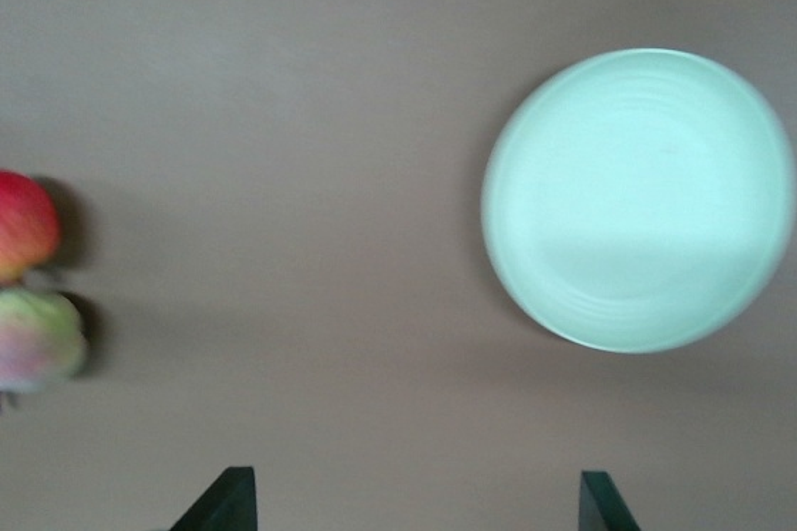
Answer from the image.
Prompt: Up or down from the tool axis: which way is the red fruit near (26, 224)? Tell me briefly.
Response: It's up in the gripper's frame.

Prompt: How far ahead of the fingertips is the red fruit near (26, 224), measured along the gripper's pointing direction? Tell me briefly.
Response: 250 millimetres from the fingertips.

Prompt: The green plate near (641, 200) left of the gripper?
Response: No.

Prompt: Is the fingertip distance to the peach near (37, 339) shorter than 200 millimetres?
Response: No.

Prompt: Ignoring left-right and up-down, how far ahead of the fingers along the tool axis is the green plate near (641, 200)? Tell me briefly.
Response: About 274 millimetres along the axis.

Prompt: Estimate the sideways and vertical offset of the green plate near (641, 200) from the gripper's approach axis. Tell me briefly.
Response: You'd move 155 millimetres right and 93 millimetres up.

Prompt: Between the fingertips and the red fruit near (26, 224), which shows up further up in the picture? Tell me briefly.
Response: The red fruit near (26, 224) is further up in the picture.

